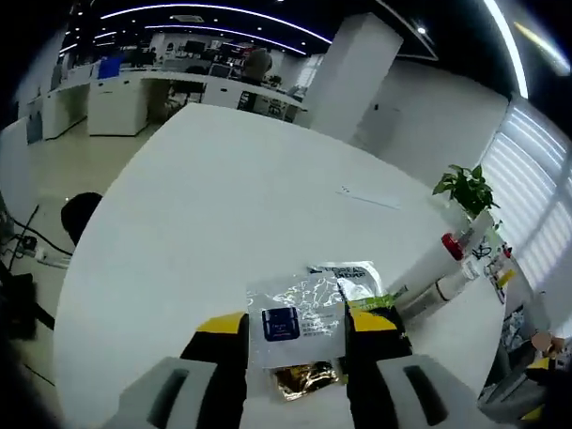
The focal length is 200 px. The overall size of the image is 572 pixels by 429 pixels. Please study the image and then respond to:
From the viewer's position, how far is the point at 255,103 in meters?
3.664

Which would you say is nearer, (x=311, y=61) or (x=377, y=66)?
(x=377, y=66)

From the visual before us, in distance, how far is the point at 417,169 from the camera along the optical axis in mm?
2327

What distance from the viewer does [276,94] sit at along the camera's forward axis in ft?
7.678

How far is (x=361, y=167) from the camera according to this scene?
741 millimetres

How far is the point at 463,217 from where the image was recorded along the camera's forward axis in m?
0.727

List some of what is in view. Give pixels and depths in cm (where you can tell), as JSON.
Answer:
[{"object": "potted plant", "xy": [468, 188]}, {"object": "clear sachet", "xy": [299, 310]}, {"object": "white table", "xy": [200, 221], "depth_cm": 23.7}]

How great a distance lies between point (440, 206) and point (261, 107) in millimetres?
3880

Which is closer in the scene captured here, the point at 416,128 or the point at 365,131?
the point at 416,128

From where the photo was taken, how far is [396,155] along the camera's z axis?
2655mm

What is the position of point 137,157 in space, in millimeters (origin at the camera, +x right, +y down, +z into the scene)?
(-278, -110, 284)

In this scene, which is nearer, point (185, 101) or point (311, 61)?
point (185, 101)

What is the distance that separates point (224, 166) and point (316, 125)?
8.280 feet

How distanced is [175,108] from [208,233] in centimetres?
340.4

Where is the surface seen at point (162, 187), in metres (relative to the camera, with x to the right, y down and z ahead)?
(-0.185, -0.043, 0.255)

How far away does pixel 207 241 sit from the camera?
217mm

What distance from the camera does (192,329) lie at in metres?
0.137

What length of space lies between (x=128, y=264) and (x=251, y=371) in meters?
0.158
